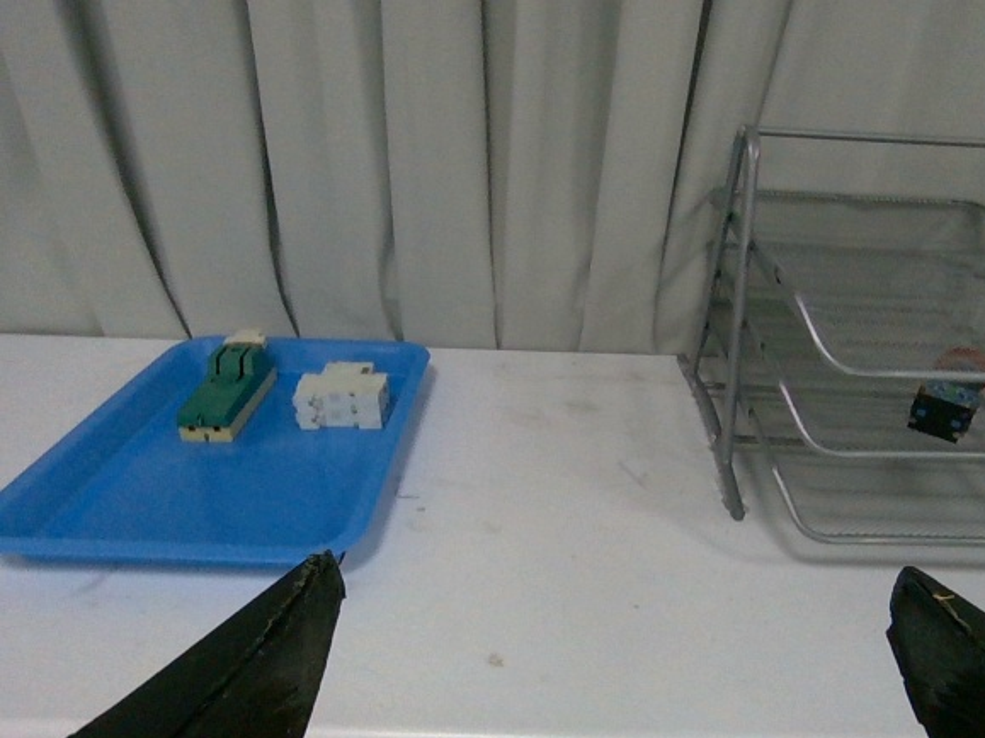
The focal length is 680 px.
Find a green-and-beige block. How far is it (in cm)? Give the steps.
Location: (223, 393)
Edge pixels: (205, 377), (254, 410)
Span in pixels = sqrt((254 - 205)^2 + (410 - 377)^2) = 59 px
Physical span ≈ 5.6 cm
Distance from the camera = focal length * physical span / span in pixels = 680 * 5.6 / 59 = 64.5 cm
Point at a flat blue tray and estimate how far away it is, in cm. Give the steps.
Location: (153, 495)
Edge pixels: (51, 448), (399, 455)
Span in pixels = sqrt((399 - 51)^2 + (455 - 448)^2) = 348 px
Physical span ≈ 27.3 cm
Distance from the camera = focal length * physical span / span in pixels = 680 * 27.3 / 348 = 53.3 cm
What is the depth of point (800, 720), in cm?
37.6
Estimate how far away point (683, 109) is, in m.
0.597
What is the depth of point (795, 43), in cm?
57.1
